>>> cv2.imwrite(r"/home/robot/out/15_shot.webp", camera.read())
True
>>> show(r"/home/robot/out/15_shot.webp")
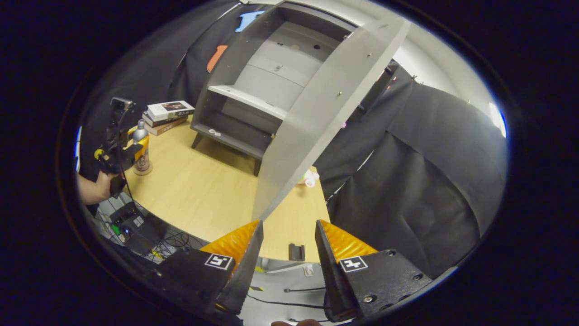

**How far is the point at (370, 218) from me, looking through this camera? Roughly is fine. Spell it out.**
Ninety-six centimetres.

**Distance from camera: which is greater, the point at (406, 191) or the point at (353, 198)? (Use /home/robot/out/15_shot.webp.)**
The point at (353, 198).

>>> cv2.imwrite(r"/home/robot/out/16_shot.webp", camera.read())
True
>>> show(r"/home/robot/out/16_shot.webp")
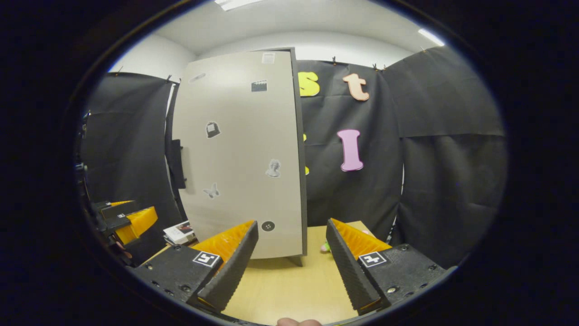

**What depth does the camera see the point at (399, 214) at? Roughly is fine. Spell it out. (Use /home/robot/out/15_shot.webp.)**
Seventy-seven centimetres.

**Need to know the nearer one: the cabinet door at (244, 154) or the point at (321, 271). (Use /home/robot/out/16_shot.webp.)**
The cabinet door at (244, 154).

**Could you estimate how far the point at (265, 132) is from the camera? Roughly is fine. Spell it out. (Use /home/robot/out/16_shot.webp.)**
Thirty-seven centimetres.

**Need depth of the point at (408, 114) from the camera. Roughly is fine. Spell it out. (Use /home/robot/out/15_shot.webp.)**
Eighty-four centimetres.

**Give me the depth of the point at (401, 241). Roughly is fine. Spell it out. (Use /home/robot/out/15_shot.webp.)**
Sixty-eight centimetres.

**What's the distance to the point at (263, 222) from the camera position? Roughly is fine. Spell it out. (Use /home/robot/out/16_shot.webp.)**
Forty centimetres.

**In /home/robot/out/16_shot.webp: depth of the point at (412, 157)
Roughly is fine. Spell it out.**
Seventy-seven centimetres.

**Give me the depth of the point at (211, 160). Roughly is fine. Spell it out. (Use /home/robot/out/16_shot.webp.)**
Thirty-five centimetres.

